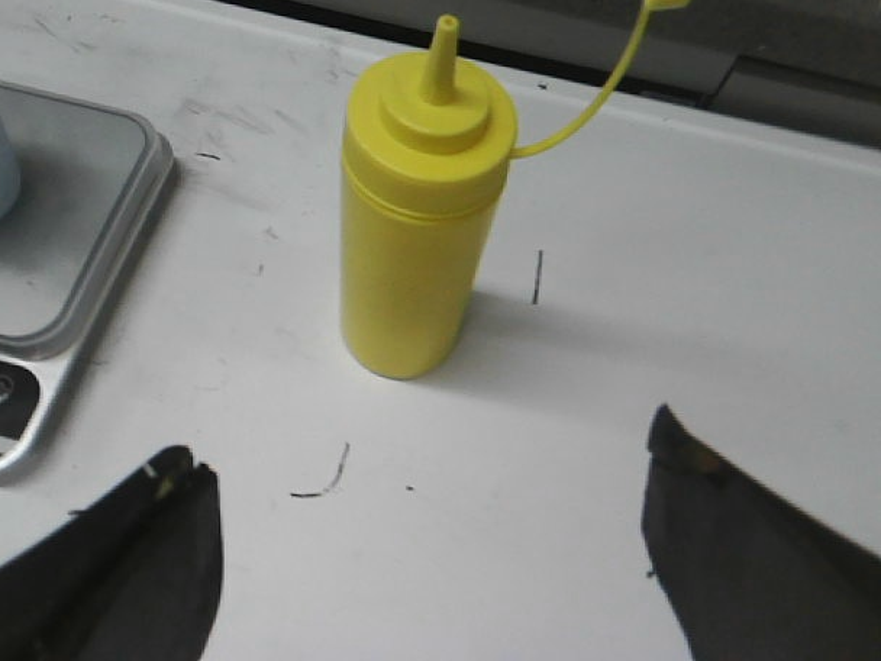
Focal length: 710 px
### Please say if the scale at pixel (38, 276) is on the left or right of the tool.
Left.

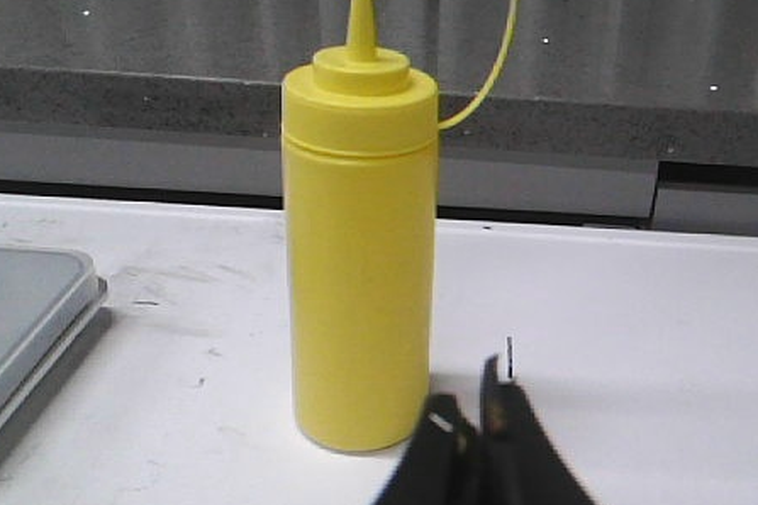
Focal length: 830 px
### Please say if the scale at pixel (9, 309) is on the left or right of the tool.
Left.

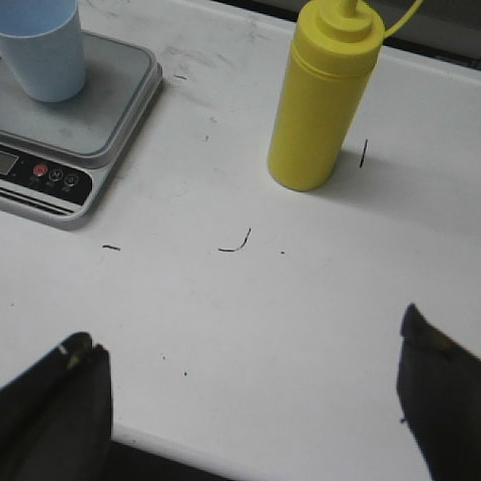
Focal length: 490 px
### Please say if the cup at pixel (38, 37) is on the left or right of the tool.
Left.

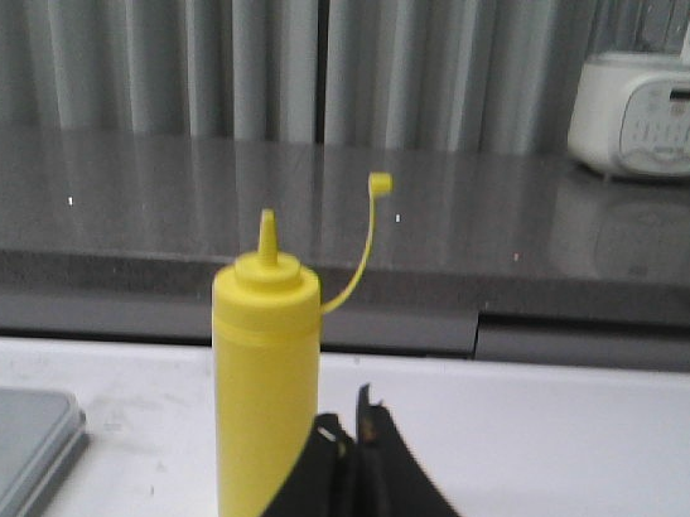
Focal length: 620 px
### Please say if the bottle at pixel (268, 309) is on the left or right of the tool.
Left.

